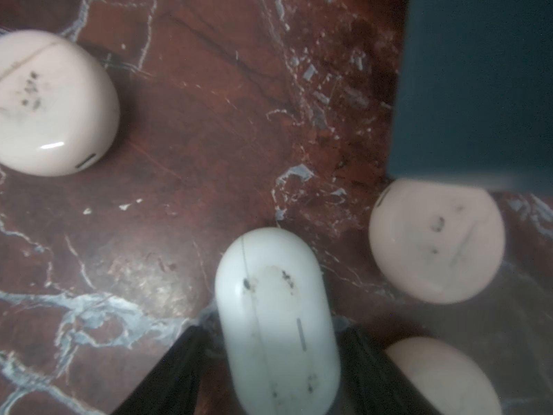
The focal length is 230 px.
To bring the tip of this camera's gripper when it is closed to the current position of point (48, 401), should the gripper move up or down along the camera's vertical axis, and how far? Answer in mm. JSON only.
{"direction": "down", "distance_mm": 25}

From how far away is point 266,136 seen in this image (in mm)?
104

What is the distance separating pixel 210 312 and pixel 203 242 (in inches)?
1.10

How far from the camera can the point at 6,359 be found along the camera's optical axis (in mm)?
94

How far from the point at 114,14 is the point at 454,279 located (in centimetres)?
17.3

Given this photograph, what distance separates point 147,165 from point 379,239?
0.329 feet

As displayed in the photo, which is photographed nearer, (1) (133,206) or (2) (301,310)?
(2) (301,310)

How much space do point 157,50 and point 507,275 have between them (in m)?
0.185

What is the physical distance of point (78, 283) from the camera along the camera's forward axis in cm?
9.7

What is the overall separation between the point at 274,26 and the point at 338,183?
0.073 metres

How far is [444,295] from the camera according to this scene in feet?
0.285

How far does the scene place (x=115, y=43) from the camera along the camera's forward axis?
0.331 ft

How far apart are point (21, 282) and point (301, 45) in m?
0.153

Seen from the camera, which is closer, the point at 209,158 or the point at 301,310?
the point at 301,310

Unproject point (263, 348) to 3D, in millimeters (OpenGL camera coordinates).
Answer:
(-4, -43, -77)

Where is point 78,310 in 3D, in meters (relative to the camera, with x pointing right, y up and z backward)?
(-0.083, -0.040, -0.096)

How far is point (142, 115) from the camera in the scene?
10.1 cm

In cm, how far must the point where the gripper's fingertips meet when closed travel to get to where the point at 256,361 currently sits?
2.0

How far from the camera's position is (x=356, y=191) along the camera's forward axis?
0.105m

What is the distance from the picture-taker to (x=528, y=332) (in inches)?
4.27

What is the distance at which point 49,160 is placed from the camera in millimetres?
81

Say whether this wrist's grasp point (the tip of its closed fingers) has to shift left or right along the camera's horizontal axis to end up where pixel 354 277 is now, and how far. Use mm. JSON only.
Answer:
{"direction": "right", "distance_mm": 35}

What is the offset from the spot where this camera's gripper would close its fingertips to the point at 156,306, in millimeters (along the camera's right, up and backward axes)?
(-50, 10, -2)

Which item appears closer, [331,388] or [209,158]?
[331,388]

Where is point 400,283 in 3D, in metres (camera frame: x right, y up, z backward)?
(0.047, -0.027, -0.090)
